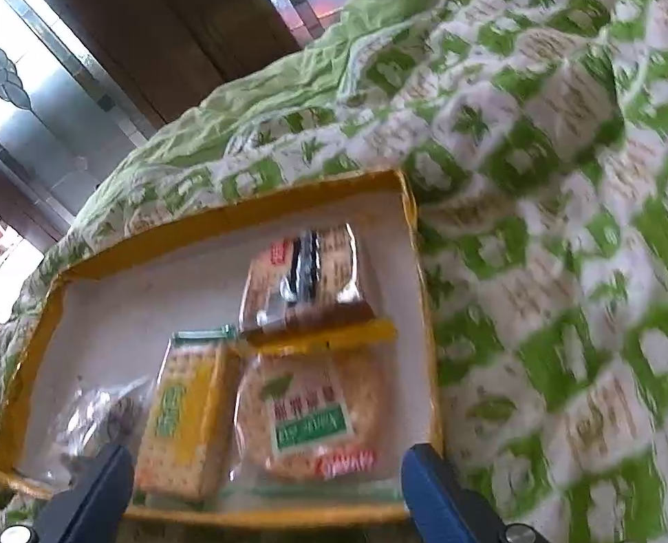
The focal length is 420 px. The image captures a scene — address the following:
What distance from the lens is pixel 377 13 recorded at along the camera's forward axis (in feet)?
1.255

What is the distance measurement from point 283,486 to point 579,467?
5.00 inches

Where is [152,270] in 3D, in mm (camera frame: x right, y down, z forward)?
(-139, -3, 306)

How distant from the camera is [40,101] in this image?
0.864 m

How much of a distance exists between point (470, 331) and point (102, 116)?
3.583ft

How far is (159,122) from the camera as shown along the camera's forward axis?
978 mm

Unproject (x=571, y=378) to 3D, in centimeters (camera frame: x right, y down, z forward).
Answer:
(10.4, 4.1, 15.7)

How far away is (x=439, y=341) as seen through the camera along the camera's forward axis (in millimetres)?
205

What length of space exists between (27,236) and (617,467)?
5.015 feet

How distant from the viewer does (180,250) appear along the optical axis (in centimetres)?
29.6

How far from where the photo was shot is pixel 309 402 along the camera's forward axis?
187mm

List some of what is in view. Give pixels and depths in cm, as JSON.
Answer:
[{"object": "brown-and-red wrapped snack", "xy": [307, 279], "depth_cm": 21.2}]

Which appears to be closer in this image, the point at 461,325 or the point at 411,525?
the point at 411,525

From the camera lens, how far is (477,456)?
160mm

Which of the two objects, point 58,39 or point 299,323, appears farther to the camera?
point 58,39

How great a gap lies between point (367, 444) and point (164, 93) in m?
1.007

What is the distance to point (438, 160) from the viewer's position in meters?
0.238
